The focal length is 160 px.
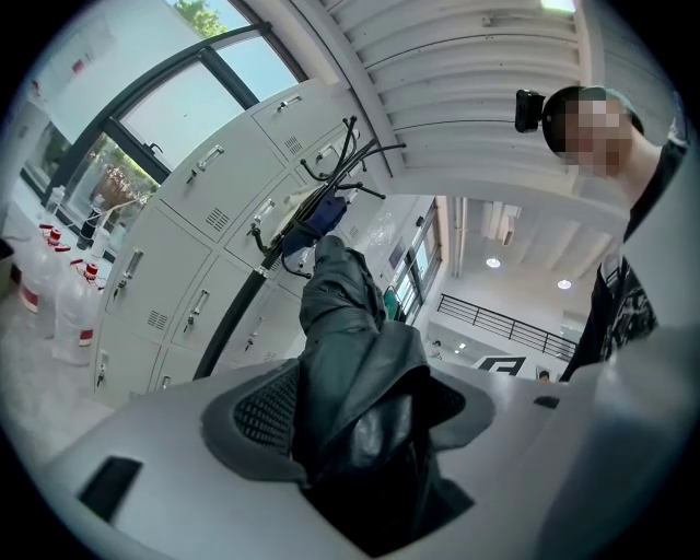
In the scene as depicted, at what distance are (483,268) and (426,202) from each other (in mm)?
4316

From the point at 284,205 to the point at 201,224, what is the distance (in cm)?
33.7

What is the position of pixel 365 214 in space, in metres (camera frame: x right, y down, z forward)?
(0.102, -0.430, 1.057)

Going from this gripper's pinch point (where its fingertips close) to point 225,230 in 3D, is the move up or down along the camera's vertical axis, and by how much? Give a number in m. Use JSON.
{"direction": "up", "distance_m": 0.233}

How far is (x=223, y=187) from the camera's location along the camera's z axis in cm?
45.4

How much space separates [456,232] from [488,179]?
3.989 meters

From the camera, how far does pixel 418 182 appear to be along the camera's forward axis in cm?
164.0

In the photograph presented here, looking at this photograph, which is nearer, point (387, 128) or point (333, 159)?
point (333, 159)

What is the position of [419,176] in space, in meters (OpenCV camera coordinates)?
(0.777, -1.160, 1.609)

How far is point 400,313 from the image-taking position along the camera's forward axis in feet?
8.635

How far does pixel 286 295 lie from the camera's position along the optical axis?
2.563 feet

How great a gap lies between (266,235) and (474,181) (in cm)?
179.2

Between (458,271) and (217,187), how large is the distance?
7.052 meters

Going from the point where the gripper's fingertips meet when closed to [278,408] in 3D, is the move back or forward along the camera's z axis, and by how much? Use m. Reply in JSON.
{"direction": "back", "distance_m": 0.031}

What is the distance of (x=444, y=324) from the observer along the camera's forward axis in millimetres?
5325

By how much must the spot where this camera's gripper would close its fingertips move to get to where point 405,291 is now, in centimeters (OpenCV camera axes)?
(131.9, 24.8, 377.5)

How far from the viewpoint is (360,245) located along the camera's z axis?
121.6cm

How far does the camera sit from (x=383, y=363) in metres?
0.090

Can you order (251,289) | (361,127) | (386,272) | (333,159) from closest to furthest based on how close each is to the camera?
1. (251,289)
2. (333,159)
3. (361,127)
4. (386,272)

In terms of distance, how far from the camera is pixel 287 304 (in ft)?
2.620

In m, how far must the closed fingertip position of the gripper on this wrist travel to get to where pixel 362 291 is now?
0.048

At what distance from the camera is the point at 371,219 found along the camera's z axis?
1.113 meters

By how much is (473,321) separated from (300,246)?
6.412m

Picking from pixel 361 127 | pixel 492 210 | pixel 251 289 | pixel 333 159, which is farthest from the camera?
pixel 492 210

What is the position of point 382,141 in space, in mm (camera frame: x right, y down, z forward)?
(343, -1492, 1465)

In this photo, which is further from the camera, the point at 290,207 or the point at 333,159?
the point at 333,159

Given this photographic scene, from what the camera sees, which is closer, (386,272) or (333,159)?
(333,159)
